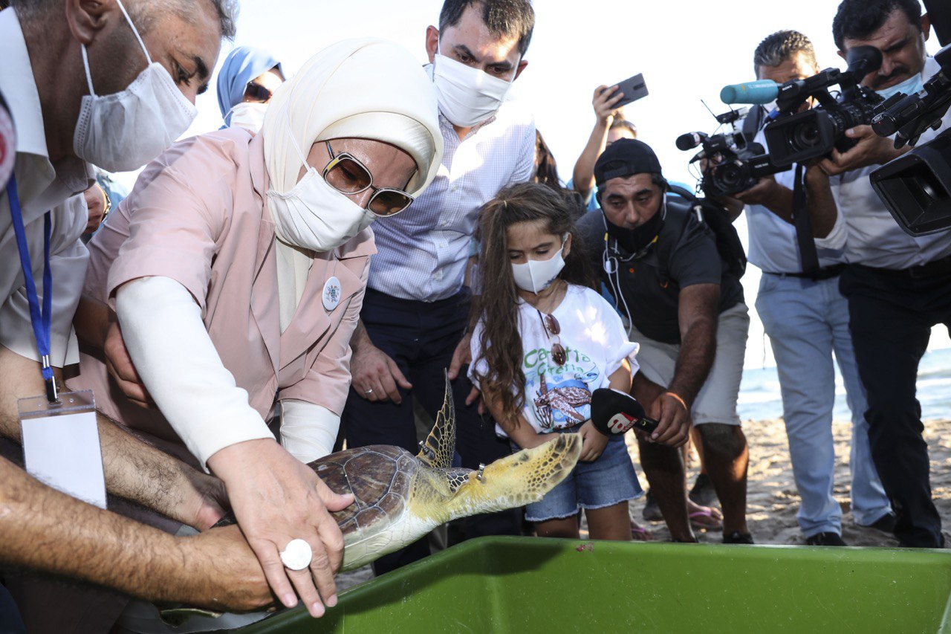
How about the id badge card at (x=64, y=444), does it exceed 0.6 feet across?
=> No
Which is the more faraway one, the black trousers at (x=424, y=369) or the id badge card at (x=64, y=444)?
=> The black trousers
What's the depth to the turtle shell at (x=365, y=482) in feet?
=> Approx. 5.3 feet
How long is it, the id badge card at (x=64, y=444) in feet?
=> Approx. 0.5 feet
